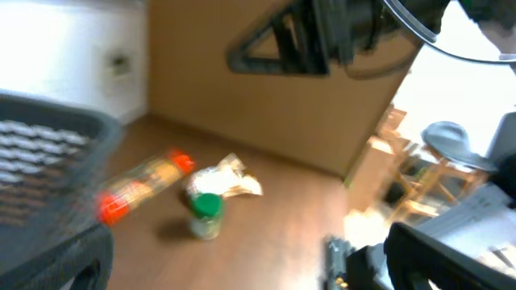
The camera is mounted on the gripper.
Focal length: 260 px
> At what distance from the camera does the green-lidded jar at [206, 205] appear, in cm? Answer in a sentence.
The depth of the green-lidded jar at [206, 205] is 55.2 cm.
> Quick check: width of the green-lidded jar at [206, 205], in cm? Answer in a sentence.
The width across the green-lidded jar at [206, 205] works out to 5.7 cm.
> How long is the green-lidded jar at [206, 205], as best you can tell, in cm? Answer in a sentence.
At full length, the green-lidded jar at [206, 205] measures close to 10.1 cm.
